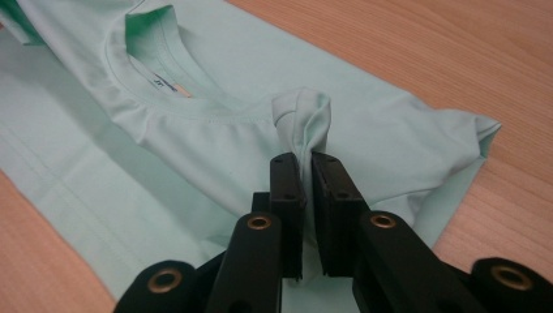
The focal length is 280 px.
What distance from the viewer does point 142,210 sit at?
154 mm

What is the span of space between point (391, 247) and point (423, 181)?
97 mm

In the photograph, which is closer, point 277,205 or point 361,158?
point 277,205

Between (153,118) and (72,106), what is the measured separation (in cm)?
8.9

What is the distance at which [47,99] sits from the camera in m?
0.192

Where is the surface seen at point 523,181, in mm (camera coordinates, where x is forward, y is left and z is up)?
(155, -137, -14)

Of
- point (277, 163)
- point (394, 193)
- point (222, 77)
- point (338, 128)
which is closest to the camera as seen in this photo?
point (277, 163)

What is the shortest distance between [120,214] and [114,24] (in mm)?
118

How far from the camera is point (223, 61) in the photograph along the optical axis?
20.2cm

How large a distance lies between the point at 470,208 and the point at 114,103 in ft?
0.640

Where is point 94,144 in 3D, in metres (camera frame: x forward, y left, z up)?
(0.175, 0.112, 0.008)

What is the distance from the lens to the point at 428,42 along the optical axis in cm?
20.5

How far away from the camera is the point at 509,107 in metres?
0.177

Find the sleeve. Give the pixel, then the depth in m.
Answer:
[455, 140], 0.157 m

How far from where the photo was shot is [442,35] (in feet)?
0.682

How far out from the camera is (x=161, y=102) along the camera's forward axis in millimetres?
155

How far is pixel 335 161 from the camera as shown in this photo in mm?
101

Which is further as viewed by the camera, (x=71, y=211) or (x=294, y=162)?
(x=71, y=211)
